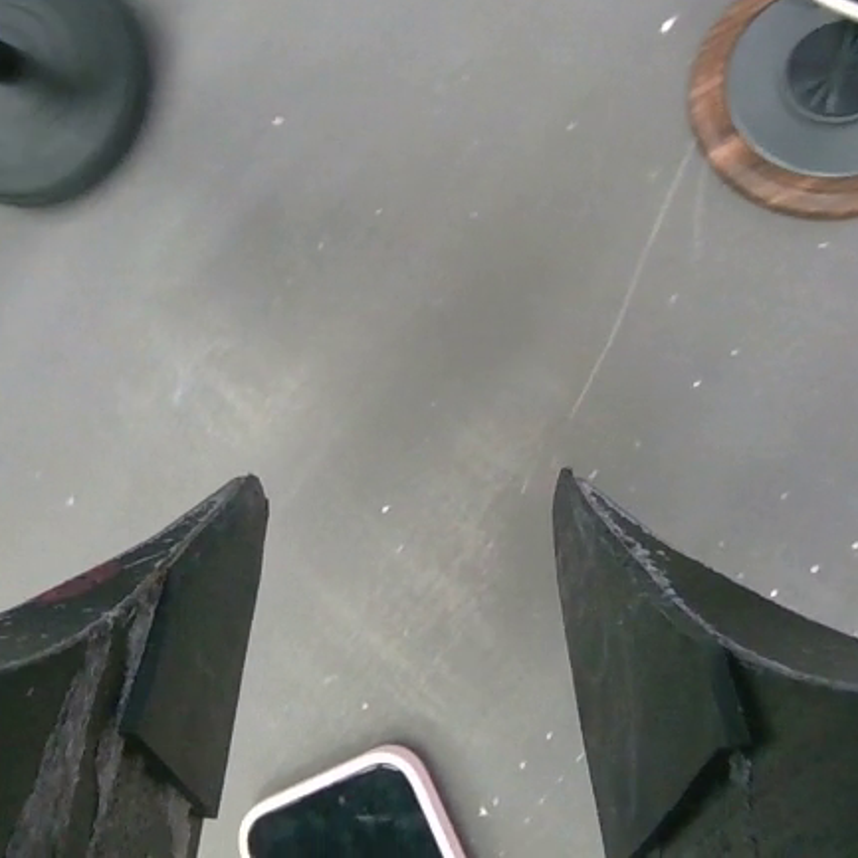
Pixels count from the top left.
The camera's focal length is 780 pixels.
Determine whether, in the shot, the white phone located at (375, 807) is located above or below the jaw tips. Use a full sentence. The white phone located at (375, 807) appears below the jaw tips in the shot.
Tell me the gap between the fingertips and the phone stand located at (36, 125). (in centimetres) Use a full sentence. The phone stand located at (36, 125) lies roughly 29.9 cm from the fingertips.
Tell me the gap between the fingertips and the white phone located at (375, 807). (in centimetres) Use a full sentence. The white phone located at (375, 807) lies roughly 17.6 cm from the fingertips.
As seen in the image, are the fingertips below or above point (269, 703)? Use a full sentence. In the image, the fingertips are above point (269, 703).
